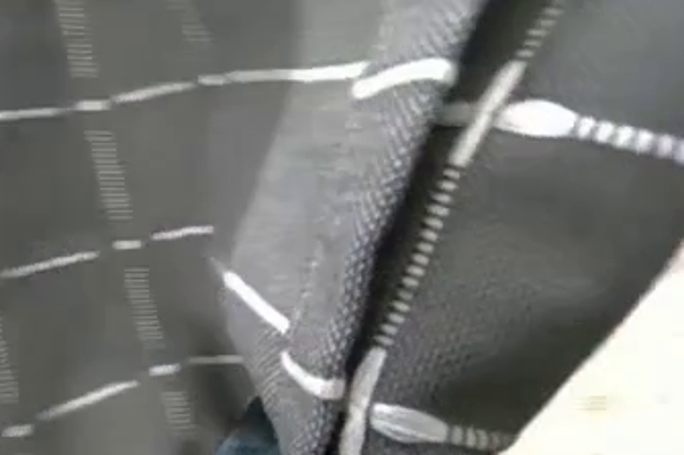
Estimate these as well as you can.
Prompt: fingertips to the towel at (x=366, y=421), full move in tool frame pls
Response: 2 mm right / 21 mm up / 35 mm back

